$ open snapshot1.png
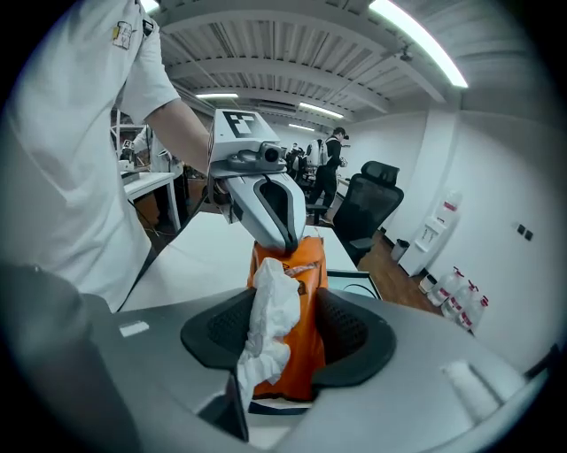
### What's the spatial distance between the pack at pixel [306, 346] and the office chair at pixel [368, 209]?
97.4 centimetres.

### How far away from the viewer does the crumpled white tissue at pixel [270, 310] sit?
8.3 centimetres.

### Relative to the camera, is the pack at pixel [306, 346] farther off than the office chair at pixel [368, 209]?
Nope.

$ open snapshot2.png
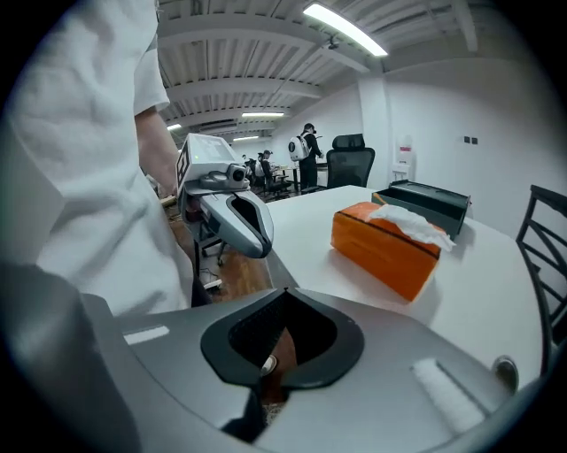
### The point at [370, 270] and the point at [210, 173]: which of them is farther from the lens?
The point at [370, 270].

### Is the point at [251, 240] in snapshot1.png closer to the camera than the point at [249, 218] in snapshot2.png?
Nope.

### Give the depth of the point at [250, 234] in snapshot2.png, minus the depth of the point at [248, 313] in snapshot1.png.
4.8 centimetres.

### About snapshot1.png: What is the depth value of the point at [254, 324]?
8.2 centimetres.

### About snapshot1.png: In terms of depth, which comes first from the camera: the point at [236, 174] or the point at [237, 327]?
The point at [237, 327].

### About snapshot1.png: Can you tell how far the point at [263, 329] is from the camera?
7.7 centimetres.

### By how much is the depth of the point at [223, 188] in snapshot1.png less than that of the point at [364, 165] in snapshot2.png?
78.9 centimetres.

